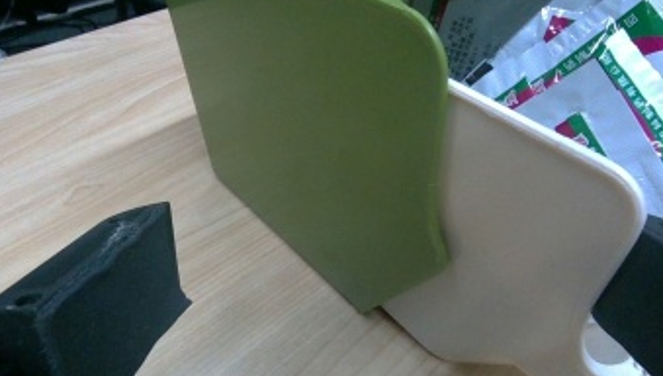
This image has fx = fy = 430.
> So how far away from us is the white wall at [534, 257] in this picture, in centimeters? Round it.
About 8 centimeters.
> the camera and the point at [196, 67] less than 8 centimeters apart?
No.
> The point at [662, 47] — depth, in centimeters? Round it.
About 16 centimeters.
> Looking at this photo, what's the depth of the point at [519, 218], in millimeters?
About 82 millimeters.
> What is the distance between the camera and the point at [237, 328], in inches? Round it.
About 7 inches.
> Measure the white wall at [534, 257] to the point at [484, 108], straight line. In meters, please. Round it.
About 0.03 meters.
